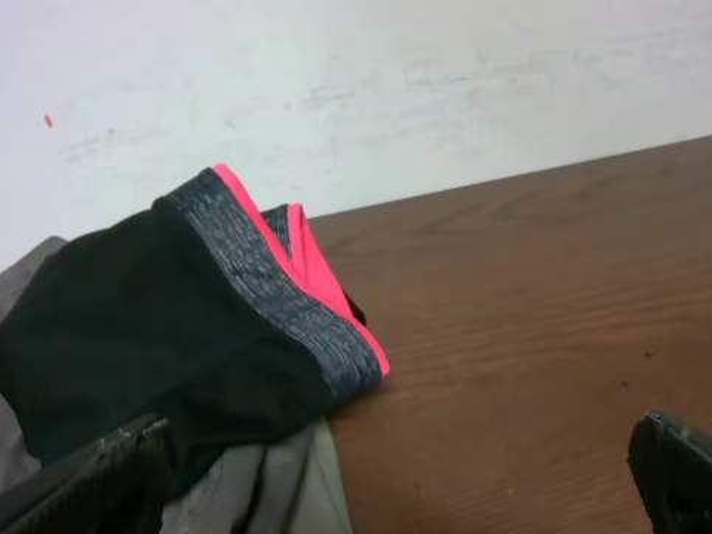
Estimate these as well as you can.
**Please say whether the black garment at (137, 341) lies to the right of the robot's hand.
[A] No
[B] Yes**
[A] No

**How far does the waistband at (284, 289) sit from the gripper fingertips?
[A] 38.4 centimeters
[B] 67.1 centimeters
[C] 21.9 centimeters**
[C] 21.9 centimeters

**Forward gap along the gripper's axis between gripper tips and the black garment at (137, 341)?
[A] 5.4 centimeters
[B] 8.4 centimeters
[C] 3.4 centimeters
[D] 13.2 centimeters**
[D] 13.2 centimeters

